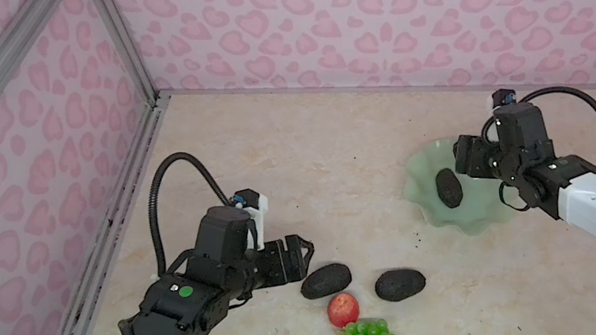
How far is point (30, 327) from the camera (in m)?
0.843
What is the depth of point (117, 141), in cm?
114.1
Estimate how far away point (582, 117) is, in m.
1.195
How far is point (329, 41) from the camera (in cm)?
115.8
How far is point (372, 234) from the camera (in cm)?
98.5
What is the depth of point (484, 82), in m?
1.259
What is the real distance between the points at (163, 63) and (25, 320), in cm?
61.6
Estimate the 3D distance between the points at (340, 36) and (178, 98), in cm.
43.7
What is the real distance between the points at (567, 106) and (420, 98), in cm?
36.0
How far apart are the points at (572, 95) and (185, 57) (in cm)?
87.6
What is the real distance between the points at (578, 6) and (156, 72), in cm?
100.2
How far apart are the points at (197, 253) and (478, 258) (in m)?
0.546
